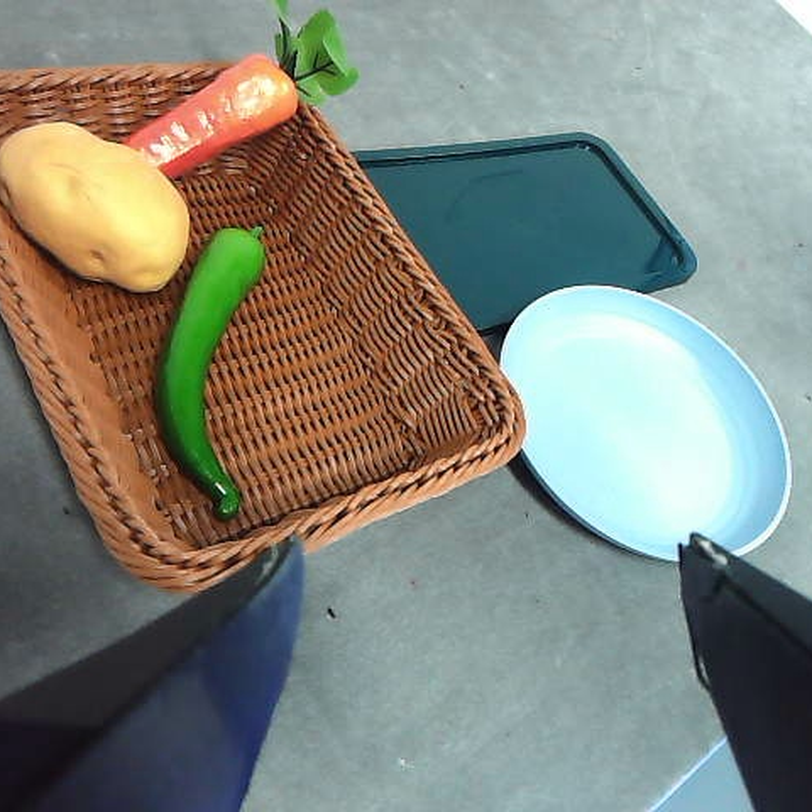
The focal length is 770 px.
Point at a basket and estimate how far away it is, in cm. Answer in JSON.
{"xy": [366, 491], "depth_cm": 33.1}
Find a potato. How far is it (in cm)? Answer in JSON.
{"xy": [92, 207], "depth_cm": 35.2}
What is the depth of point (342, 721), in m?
0.335
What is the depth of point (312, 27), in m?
0.426
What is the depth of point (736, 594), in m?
0.107
